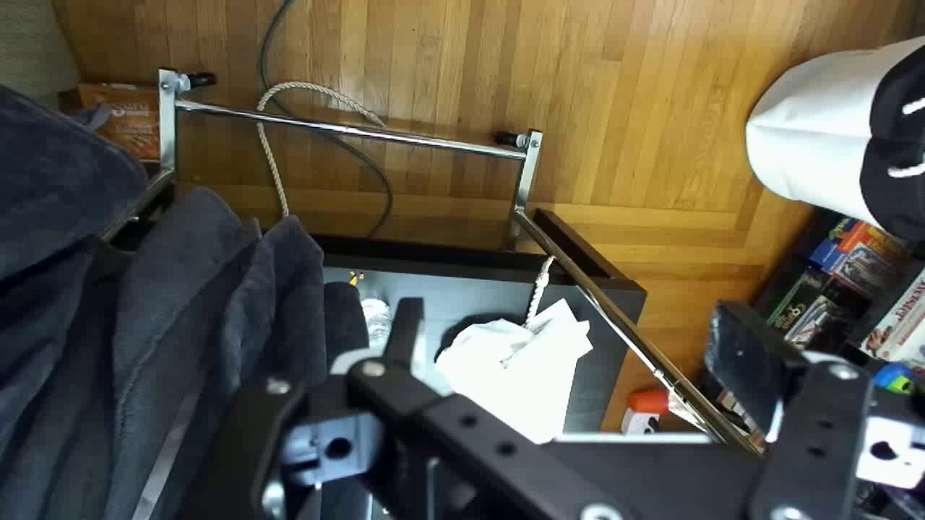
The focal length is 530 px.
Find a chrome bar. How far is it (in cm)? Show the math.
Position in the image: (348, 131)
Edges: (176, 105), (526, 155)
Apparent span = √((526 - 176)² + (155 - 105)²) = 354 px
Actual span ≈ 68.9 cm
Distance from the camera = focal length × actual span / apparent span = 530 × 68.9 / 354 = 103.2 cm
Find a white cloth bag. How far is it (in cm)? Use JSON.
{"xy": [833, 127], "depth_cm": 116.2}
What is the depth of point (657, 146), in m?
1.376
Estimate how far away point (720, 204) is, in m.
1.494
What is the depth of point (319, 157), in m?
1.146
